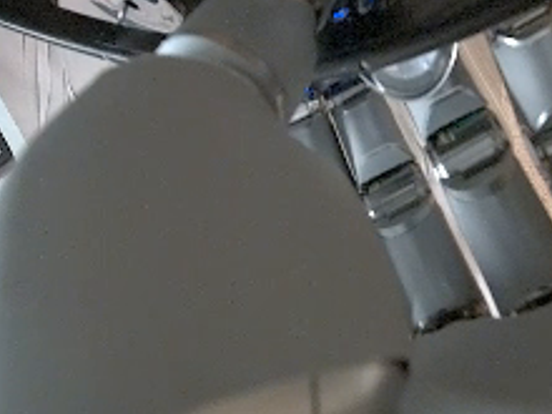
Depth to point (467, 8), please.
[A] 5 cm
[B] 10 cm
B
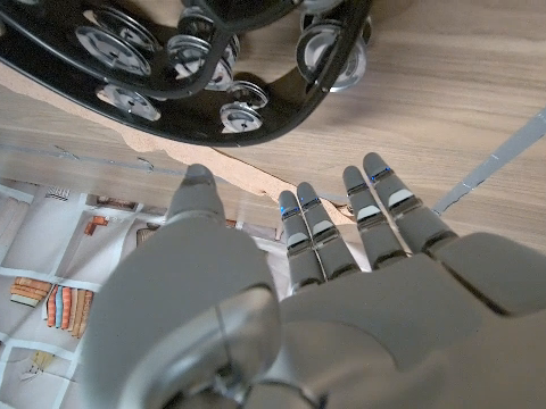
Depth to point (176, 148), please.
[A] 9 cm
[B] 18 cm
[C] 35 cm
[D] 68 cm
C
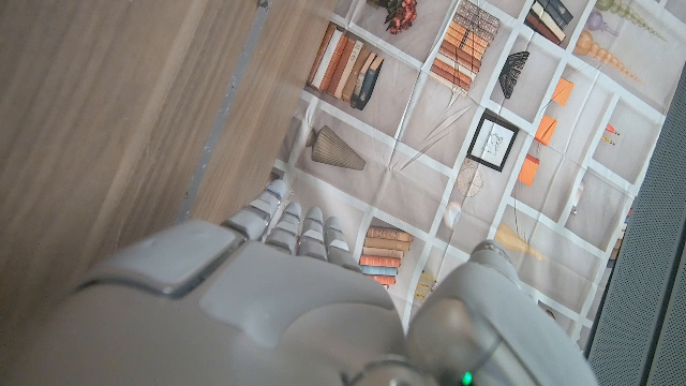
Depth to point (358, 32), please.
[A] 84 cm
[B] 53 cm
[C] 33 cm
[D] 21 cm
B
